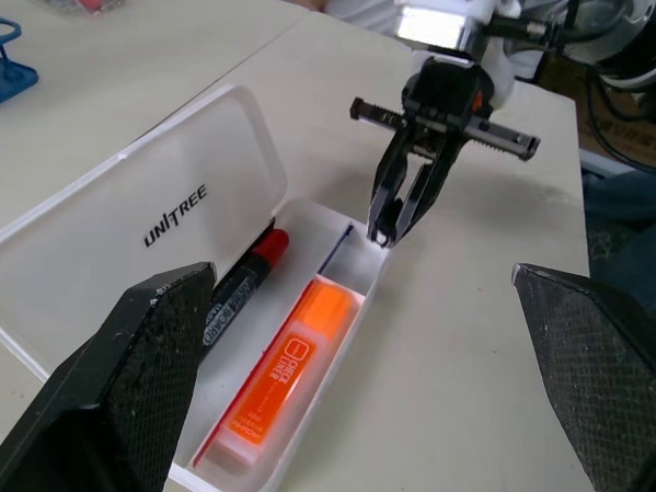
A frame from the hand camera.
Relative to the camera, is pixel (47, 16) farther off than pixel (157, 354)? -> yes
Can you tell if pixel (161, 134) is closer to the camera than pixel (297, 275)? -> yes
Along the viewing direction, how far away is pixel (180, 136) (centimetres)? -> I'd estimate 24.1 cm.
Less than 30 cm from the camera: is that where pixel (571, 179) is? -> no
